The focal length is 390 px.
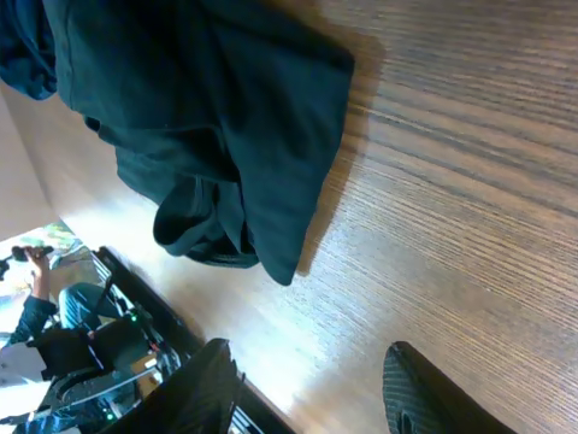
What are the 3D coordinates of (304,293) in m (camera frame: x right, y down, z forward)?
(0.011, 0.054, 0.275)

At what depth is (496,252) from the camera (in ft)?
0.510

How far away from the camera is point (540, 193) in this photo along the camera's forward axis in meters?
0.135

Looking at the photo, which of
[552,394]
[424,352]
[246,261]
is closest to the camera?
[552,394]

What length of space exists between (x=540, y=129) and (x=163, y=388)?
135mm

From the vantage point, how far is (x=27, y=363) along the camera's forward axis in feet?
1.446

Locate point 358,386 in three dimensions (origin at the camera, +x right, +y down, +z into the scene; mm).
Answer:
(49, 118, 270)

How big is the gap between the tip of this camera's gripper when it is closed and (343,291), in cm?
14.8

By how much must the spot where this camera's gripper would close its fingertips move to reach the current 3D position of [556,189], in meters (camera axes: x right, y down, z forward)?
(0.089, -0.044, 0.035)

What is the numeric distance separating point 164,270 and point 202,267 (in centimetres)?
12.0

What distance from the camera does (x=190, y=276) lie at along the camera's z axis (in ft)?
1.404

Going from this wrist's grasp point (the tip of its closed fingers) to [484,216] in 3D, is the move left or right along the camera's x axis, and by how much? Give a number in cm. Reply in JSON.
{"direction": "right", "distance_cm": 7.5}

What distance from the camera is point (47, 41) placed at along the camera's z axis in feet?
1.396

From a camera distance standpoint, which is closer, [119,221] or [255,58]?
[255,58]

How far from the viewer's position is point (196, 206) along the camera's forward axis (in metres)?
0.264

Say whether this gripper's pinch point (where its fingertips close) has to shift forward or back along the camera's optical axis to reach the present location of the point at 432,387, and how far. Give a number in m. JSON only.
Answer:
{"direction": "back", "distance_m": 0.028}

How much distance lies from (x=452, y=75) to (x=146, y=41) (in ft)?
0.507

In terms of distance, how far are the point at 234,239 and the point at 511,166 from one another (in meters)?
0.165

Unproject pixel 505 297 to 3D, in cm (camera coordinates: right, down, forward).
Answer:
(9.1, 3.4, 16.0)

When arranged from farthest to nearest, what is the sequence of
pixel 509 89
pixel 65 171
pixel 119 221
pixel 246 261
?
pixel 65 171
pixel 119 221
pixel 246 261
pixel 509 89

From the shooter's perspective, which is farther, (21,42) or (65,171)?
(65,171)

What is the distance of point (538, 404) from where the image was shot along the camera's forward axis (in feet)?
0.550

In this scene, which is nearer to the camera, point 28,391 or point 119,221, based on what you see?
point 28,391

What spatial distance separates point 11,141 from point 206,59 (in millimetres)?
850

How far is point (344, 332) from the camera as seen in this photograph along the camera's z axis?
0.255 m

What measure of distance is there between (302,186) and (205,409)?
138mm

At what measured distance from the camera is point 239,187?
0.741 feet
